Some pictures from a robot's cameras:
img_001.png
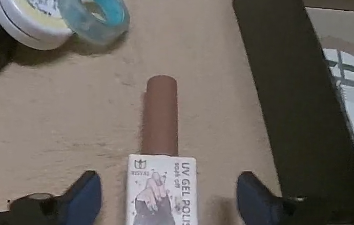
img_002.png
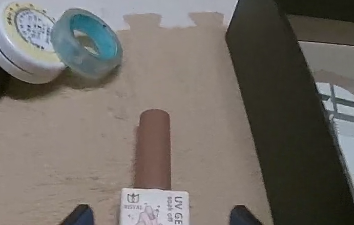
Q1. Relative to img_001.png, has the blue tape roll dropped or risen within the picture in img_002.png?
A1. dropped

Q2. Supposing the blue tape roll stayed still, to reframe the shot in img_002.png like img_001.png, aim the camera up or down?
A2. down

